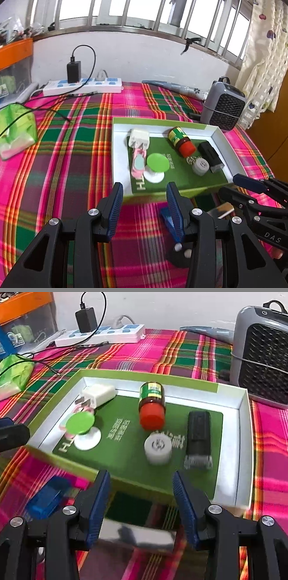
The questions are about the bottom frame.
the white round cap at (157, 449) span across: 1.0 inches
